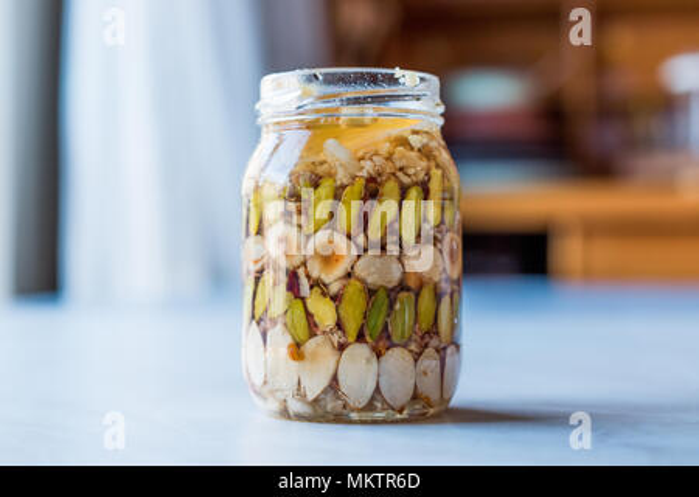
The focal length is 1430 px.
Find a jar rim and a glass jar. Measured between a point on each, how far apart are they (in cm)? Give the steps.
Jar rim: at (348, 93), depth ≈ 49.5 cm
Glass jar: at (351, 249), depth ≈ 48.1 cm
Difference in the image plane ≈ 5.4 cm
Depth difference = 49.5 − 48.1 = 1.4 cm
Straight-line distance = √(difference in the image plane² + depth difference²) = √(5.4² + 1.4²) = 5.6 cm
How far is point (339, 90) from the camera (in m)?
0.50
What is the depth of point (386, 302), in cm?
48.2
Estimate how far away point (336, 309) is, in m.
0.48
